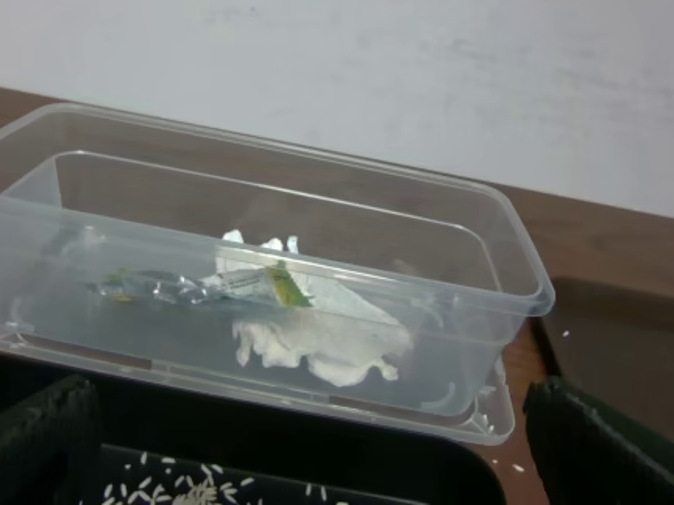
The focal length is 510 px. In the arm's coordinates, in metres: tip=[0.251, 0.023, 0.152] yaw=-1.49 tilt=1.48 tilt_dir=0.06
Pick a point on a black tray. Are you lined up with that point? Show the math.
Black tray: at (275, 443)
Going straight down, the gripper lands: below the image
Offset right in the image ≈ 0.008 m
Offset up in the image ≈ 0.095 m
Image right, in the arm's axes = (cos(yaw), sin(yaw)) = (cos(-1.49), sin(-1.49)) = (0.081, -0.997)
Image up, in the arm's axes = (-sin(yaw), cos(yaw)) = (0.997, 0.081)
Move = offset right × image right + offset up × image up = 0.008 × (0.081, -0.997) + 0.095 × (0.997, 0.081) = (0.095, 0.000) m
Target = tip + move = (0.251, 0.023) + (0.095, 0.000) = (0.346, 0.023) m
Length of the move = √(0.095² + 0.000²) = 0.095 m
Lined up (within 0.02 m)? 0.095 ≥ 0.02, so no
